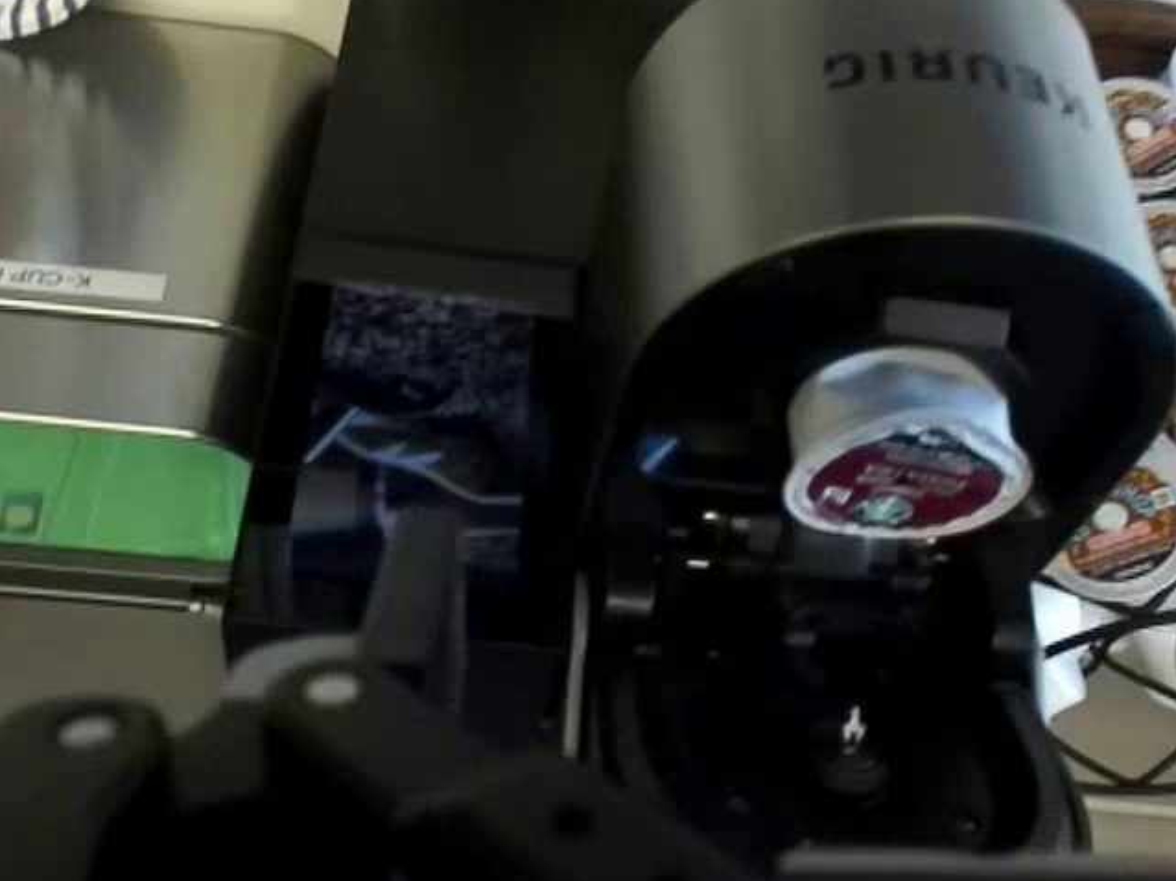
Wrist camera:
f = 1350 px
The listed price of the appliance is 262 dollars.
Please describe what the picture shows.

The picture shows a dark gripper in front of an open Keurig machine with a white pod bearing a dark red label, while a metallic container stands to the left and more pods are visible at the right.

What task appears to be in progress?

Handling a pod at a coffee machine

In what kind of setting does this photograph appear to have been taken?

The setting appears to be a coffee station on a countertop.

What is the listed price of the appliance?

The listed price of the appliance is 262 dollars.

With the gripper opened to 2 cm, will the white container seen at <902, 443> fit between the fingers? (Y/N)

N

